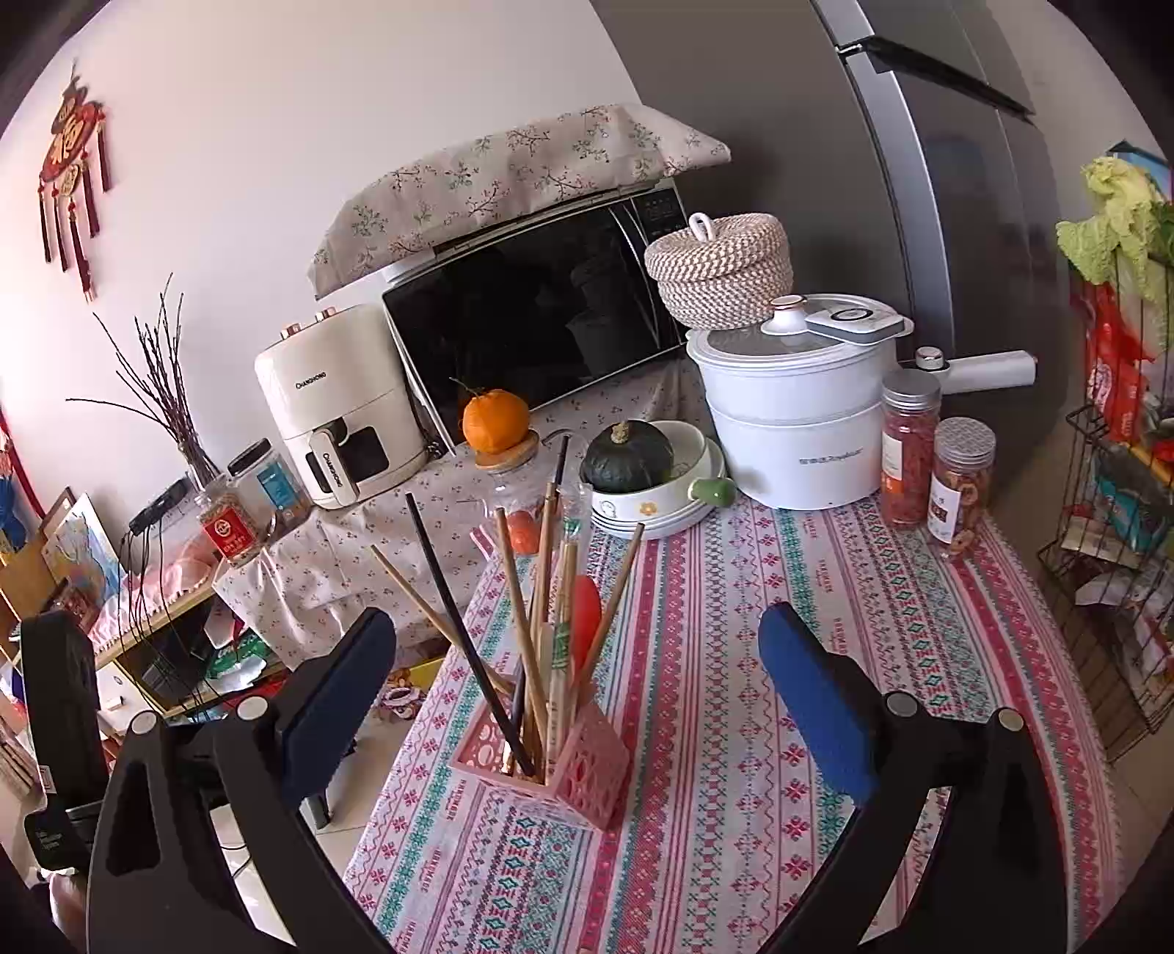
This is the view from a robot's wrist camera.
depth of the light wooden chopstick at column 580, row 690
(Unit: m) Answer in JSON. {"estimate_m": 0.237}
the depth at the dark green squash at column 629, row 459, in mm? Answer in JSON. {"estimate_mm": 475}
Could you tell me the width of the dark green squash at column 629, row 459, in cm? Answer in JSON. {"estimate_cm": 9.7}
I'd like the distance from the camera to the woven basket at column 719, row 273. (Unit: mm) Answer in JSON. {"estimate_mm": 396}
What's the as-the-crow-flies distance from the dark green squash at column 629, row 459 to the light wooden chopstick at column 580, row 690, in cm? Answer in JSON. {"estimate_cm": 28.3}
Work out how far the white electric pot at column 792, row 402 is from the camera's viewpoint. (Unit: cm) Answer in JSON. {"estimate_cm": 36.3}
